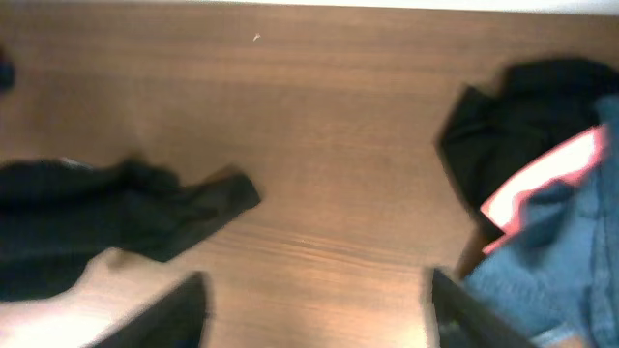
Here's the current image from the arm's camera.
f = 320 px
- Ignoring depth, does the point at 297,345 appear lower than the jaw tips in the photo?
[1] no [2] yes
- [2]
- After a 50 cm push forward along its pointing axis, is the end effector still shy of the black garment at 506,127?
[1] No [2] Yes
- [1]
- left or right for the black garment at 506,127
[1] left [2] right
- [2]
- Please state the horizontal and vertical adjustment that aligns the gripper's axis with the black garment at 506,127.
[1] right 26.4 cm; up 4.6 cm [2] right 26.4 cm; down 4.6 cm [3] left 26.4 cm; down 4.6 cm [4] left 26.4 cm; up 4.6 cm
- [2]
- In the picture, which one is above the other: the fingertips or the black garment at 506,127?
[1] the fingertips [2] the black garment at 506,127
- [2]
